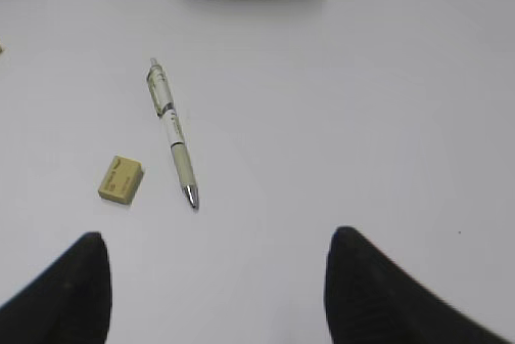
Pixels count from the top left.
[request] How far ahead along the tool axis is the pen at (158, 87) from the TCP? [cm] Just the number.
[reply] 30.7
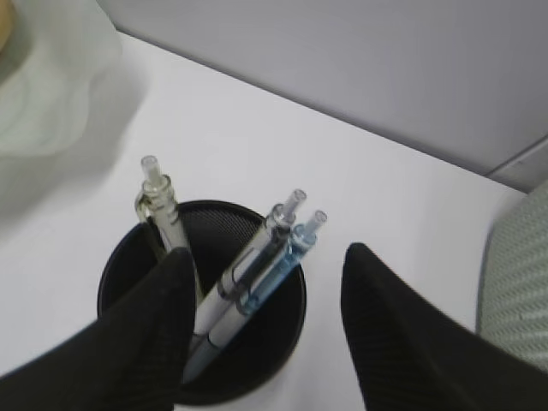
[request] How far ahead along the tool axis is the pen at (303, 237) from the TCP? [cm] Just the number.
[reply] 4.6
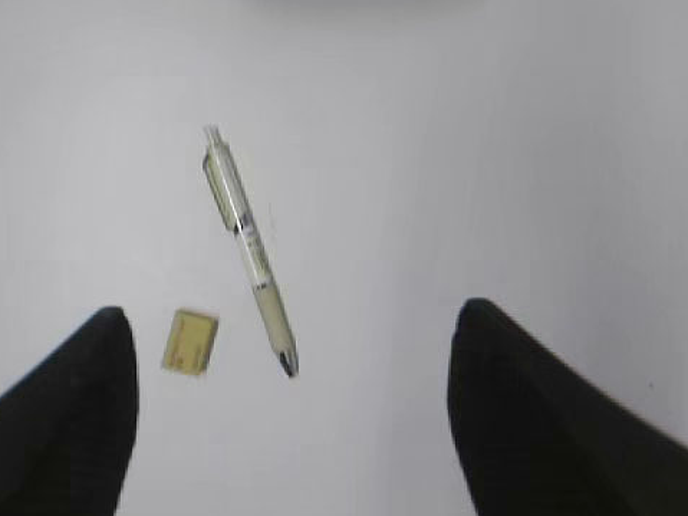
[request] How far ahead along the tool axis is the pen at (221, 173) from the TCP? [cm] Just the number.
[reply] 25.7
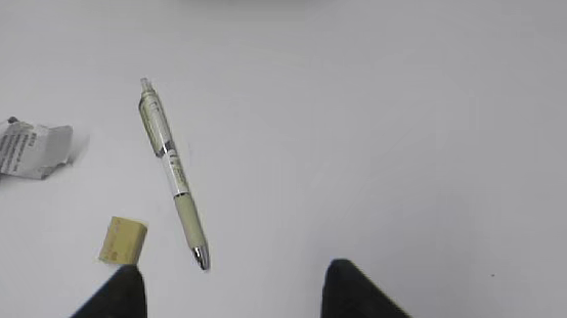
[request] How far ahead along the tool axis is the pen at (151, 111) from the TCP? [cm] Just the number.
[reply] 25.5
